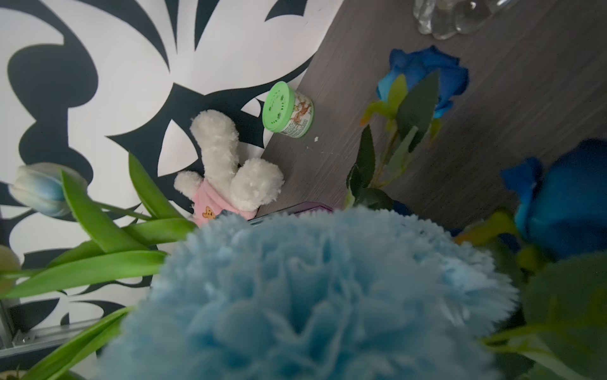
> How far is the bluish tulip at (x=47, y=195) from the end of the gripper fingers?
20.5 cm
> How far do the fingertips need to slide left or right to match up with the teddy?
left by 10.1 cm
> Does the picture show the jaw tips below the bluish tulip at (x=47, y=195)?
yes
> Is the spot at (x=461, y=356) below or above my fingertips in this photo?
below
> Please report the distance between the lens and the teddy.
35.1 cm
